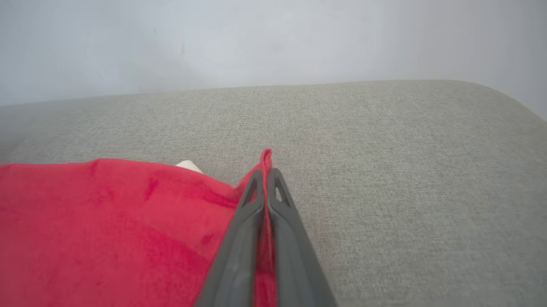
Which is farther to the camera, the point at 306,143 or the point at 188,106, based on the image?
the point at 188,106

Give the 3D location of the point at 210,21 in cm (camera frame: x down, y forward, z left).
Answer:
(-24.3, 33.4, 10.7)

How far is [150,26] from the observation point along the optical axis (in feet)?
1.11

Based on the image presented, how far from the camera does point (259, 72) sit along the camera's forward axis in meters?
0.39

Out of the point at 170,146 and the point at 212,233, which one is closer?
the point at 212,233

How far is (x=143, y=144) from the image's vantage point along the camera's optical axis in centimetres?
18.6

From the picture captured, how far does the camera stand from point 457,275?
0.350 ft

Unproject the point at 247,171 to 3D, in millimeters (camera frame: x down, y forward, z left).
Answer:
(1, 157, 22)

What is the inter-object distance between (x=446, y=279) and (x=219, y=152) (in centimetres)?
16.8

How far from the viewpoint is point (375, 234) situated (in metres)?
0.12

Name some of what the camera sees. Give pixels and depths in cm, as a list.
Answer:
- pale wall (273, 39): 35.0 cm

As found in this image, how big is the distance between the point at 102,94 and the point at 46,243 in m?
0.43

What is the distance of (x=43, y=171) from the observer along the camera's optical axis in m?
0.16

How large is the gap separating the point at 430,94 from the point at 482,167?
118 millimetres

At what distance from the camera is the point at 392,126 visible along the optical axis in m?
0.19

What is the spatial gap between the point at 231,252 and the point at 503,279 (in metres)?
0.14

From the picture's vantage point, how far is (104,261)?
11.6 centimetres

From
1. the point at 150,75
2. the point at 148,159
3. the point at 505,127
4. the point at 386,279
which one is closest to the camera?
the point at 386,279
